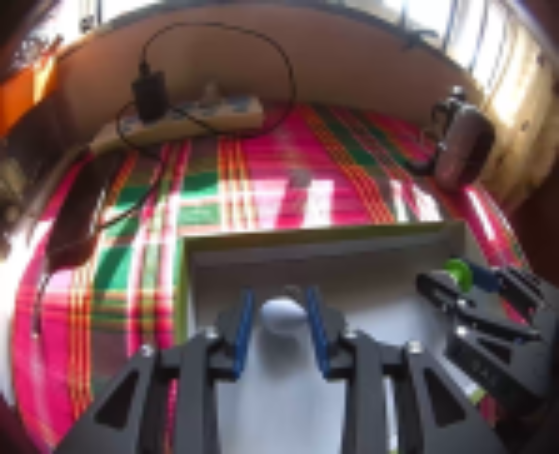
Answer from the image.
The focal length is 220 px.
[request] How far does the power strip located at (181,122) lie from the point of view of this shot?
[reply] 22 cm
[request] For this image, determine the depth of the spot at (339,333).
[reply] 8 cm
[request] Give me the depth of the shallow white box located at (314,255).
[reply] 15 cm
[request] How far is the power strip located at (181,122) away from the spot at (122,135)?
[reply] 9 cm
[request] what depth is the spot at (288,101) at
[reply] 34 cm
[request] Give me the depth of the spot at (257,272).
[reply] 14 cm
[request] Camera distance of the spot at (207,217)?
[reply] 17 cm
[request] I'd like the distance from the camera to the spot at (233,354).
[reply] 7 cm
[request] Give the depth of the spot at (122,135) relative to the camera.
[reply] 21 cm
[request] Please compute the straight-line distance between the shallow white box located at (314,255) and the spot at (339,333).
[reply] 8 cm
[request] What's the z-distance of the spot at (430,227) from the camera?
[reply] 14 cm
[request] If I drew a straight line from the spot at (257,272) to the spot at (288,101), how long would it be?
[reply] 34 cm
